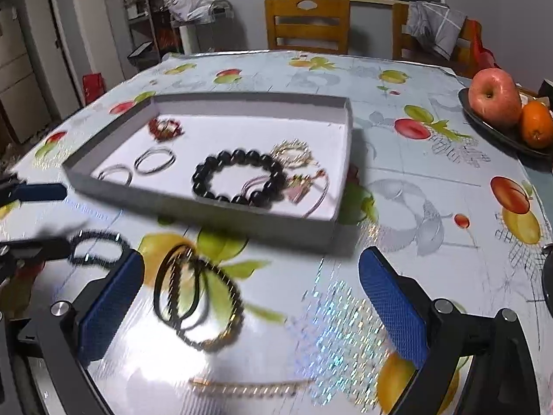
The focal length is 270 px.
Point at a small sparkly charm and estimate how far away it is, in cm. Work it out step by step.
Position in the image: (168, 128)
Edge pixels: (148, 130), (182, 130)
Apparent span = 182 − 148 = 34 px
True span ≈ 4.4 cm
Distance = focal length × true span / apparent span = 270 × 4.4 / 34 = 34.9 cm
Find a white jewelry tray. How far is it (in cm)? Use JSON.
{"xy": [216, 121], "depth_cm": 35.7}
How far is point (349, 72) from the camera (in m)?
0.480
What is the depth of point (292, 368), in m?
0.123
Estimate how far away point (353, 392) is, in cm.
10.4
